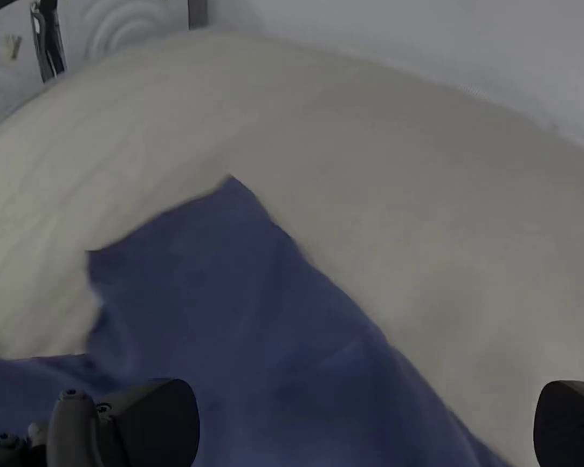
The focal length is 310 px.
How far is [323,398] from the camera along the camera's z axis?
16.9cm

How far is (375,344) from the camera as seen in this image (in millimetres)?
188

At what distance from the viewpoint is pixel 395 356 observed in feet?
0.605

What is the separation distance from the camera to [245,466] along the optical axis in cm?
13.8

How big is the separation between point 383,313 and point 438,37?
31.64 inches

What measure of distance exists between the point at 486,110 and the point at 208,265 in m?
0.599

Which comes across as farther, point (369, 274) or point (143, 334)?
point (369, 274)

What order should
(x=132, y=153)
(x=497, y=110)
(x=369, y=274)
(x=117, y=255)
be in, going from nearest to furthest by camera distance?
(x=369, y=274) → (x=117, y=255) → (x=132, y=153) → (x=497, y=110)

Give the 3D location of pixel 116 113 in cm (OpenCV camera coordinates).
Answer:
(-32.5, -20.7, 47.6)

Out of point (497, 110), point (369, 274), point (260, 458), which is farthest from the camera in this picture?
point (497, 110)

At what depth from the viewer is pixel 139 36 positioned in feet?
3.272

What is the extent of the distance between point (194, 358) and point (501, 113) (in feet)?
2.247

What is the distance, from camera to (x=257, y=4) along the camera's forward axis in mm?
993

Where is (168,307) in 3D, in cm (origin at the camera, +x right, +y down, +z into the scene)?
(-9.4, 5.3, 21.8)

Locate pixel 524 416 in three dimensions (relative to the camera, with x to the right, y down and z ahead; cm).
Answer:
(14.8, 12.7, 13.8)

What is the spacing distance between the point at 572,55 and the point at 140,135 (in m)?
0.909

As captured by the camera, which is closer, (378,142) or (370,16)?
(378,142)

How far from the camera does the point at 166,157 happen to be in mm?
362

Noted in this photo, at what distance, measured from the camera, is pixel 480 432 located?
0.457 feet

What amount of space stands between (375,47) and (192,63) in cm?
53.1

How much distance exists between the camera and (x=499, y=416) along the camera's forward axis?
0.471 feet

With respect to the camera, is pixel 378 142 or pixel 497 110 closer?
pixel 378 142

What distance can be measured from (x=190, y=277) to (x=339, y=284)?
118 mm
